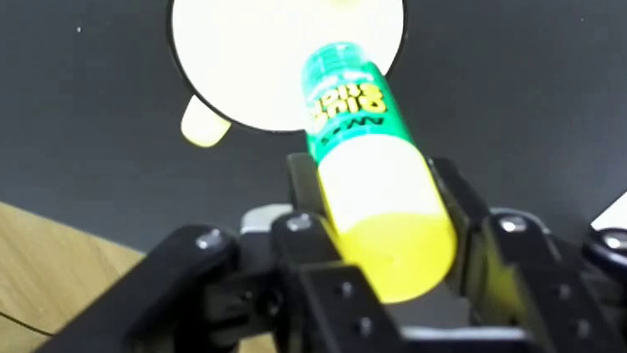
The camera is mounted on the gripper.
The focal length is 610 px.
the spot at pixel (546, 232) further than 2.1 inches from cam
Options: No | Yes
Yes
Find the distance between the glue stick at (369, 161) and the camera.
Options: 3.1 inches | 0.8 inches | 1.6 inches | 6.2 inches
6.2 inches
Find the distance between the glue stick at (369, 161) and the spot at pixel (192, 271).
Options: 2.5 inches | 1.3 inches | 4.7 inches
2.5 inches
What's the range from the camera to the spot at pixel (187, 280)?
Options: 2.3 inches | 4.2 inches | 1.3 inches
4.2 inches
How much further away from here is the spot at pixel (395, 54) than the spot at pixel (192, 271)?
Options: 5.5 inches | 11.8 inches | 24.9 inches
5.5 inches
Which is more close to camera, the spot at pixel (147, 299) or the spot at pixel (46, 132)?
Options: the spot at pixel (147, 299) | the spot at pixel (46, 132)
the spot at pixel (147, 299)
